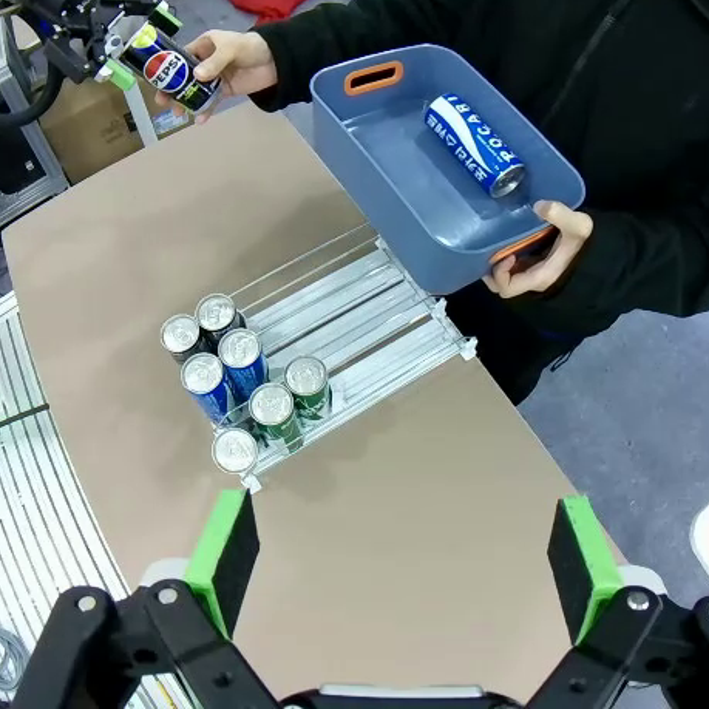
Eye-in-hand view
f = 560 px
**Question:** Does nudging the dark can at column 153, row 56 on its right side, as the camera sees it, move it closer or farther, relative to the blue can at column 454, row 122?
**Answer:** farther

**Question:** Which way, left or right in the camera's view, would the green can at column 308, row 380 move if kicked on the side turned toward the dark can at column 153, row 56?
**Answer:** right

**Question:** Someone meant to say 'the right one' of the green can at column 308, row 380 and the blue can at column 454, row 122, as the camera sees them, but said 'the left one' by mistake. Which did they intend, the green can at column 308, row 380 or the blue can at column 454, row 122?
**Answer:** the blue can

